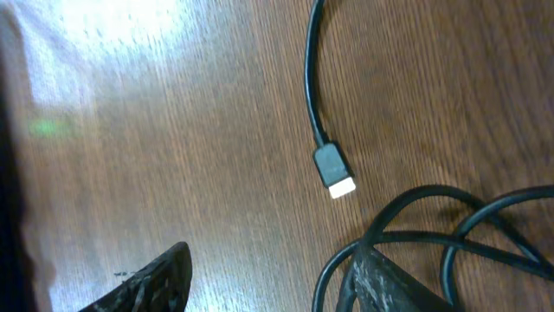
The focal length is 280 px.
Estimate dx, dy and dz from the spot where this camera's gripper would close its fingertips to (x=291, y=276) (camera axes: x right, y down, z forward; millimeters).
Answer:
(10, 39, 75)

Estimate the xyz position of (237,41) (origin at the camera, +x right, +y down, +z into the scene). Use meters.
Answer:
(-0.023, -0.072, 0.176)

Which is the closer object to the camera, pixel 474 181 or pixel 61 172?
pixel 474 181

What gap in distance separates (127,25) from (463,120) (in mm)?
220

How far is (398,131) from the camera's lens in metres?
0.16

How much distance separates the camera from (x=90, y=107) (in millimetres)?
200

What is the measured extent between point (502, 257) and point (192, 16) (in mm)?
222

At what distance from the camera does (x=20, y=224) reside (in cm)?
21.5

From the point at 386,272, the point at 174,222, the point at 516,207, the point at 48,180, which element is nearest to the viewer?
the point at 386,272

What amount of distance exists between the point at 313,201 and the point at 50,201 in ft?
0.64

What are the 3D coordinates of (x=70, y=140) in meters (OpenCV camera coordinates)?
(-0.149, -0.011, 0.204)

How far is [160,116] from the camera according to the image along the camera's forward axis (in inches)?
7.41

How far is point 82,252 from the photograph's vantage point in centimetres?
20.3

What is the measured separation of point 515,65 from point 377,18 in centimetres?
7.4

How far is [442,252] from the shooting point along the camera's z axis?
15.2 centimetres

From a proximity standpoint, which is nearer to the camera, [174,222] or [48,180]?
[174,222]

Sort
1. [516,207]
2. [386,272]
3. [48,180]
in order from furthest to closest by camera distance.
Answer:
[48,180]
[516,207]
[386,272]

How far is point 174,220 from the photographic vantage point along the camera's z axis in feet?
0.61

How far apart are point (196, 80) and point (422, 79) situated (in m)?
0.14

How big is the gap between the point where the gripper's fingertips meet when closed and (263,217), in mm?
79

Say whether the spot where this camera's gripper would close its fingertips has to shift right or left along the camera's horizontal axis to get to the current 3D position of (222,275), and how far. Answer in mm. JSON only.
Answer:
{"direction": "left", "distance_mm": 33}

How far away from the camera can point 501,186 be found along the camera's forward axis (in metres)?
0.15

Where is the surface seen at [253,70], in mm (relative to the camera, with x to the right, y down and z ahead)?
(-13, -52, 174)

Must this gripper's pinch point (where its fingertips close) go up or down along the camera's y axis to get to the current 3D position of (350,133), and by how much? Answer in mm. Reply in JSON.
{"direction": "up", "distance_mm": 48}

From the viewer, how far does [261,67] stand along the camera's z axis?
0.17m

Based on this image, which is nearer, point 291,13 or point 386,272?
point 386,272

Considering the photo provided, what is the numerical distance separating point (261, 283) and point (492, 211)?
5.16 inches
